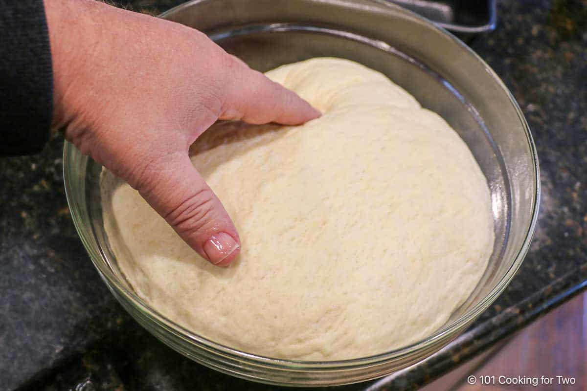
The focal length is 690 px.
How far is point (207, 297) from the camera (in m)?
0.35
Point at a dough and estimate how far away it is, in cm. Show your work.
Location: (323, 225)
Endpoints: (129, 281), (484, 178)
Span in the image = √((484 - 129)² + (281 - 178)²) = 370 px
Real span ≈ 19.5 cm
Depth = focal length · real span / span in the image = 690 · 19.5 / 370 = 36.4 cm
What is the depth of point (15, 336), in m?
0.38
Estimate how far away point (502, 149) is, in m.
0.43
